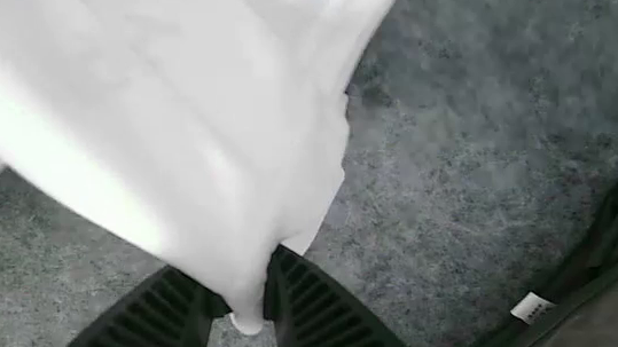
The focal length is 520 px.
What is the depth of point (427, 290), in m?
0.23
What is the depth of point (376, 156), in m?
0.21
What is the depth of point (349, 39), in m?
0.17
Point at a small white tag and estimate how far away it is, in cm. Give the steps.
Pixel: (530, 309)
Edge pixels: (520, 319), (542, 297)
Size in pixels = sqrt((542 - 520)^2 + (319 - 297)^2) = 31 px
Actual size ≈ 1.3 cm
Distance from the camera = focal length * actual size / size in pixels = 520 * 1.3 / 31 = 21.8 cm
